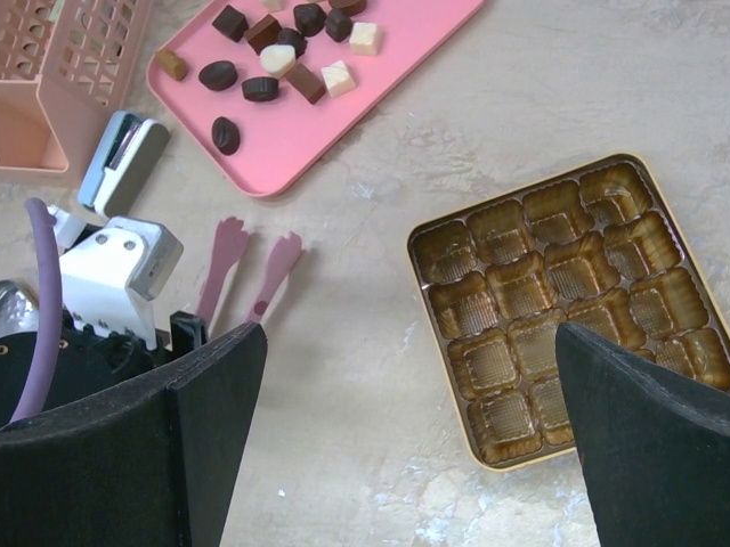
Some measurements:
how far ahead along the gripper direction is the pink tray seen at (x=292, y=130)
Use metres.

0.318 metres.

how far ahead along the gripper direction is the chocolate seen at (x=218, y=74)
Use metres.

0.370 metres.

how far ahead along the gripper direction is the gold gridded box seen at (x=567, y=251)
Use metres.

0.162 metres.

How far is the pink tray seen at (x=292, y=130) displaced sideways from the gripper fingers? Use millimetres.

112 millimetres left.

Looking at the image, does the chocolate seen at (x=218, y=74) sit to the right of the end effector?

No.

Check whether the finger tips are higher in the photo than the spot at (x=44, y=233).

No.

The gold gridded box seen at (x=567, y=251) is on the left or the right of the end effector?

Right.

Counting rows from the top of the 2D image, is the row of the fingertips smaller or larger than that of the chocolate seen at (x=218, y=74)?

Larger.

